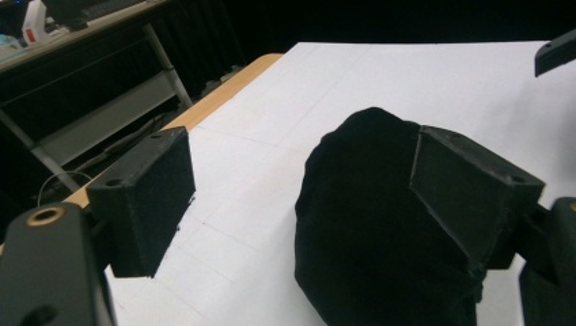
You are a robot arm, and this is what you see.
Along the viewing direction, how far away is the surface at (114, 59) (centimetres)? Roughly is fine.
152
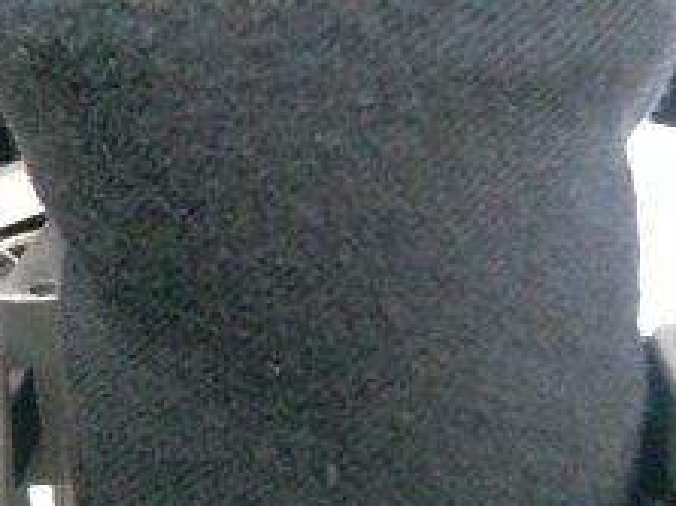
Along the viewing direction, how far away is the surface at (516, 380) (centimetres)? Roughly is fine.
6
